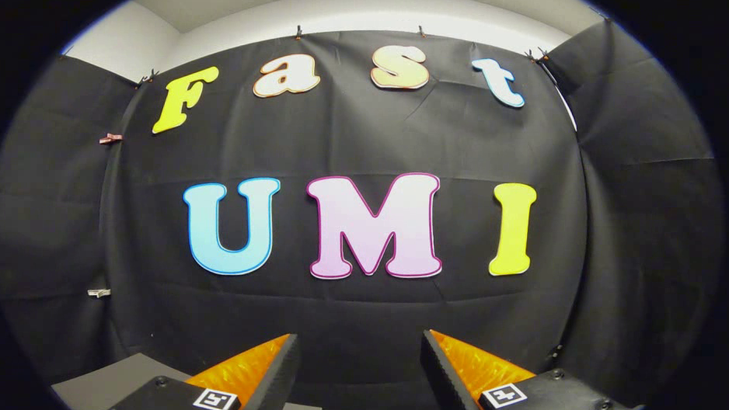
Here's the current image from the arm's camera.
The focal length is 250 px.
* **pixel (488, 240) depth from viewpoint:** 27 in
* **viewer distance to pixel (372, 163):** 28 in
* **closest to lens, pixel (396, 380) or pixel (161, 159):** pixel (396, 380)
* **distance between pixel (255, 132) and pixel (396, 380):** 41 in
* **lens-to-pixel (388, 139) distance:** 29 in
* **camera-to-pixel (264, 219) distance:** 28 in
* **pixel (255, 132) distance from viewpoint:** 30 in
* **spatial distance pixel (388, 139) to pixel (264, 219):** 18 in
